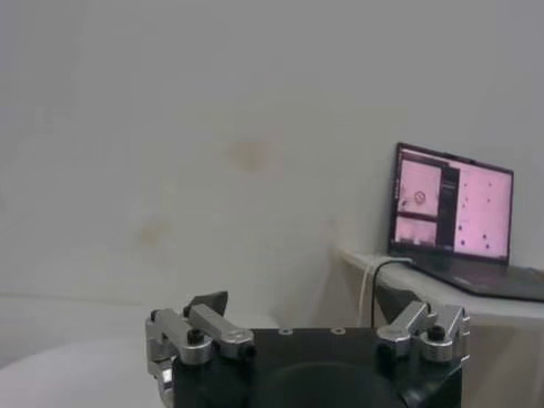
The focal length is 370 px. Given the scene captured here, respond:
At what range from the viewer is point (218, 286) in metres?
0.744

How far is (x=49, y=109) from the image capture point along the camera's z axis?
650 millimetres

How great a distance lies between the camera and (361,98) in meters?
0.814

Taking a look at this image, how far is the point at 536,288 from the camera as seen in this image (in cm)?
64.9

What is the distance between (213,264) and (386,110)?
1.697 feet

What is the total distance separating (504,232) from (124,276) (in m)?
0.896

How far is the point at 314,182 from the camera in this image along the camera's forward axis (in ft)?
2.596

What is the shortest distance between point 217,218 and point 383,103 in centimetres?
45.8

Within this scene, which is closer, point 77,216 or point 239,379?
point 239,379

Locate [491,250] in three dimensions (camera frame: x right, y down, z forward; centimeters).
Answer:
(54.6, 11.4, 87.9)

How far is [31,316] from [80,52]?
0.453 metres

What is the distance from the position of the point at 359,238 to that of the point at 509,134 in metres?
0.516

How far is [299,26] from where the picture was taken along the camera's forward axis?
2.515 ft

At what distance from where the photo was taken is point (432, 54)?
86.3 cm

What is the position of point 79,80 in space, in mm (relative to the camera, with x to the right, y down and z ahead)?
(-341, -219, 660)

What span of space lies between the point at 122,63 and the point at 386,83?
55.6 centimetres

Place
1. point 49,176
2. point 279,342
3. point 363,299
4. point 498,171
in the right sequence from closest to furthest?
point 279,342
point 49,176
point 363,299
point 498,171

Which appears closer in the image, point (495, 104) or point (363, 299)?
point (363, 299)

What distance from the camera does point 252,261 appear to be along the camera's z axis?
2.496 ft

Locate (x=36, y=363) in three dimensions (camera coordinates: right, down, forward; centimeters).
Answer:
(-27.3, 18.4, 42.6)

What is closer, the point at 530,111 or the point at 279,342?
the point at 279,342

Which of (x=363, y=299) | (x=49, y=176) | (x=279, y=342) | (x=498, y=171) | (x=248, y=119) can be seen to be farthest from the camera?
(x=498, y=171)

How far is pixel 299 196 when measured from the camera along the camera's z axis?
78.4 cm
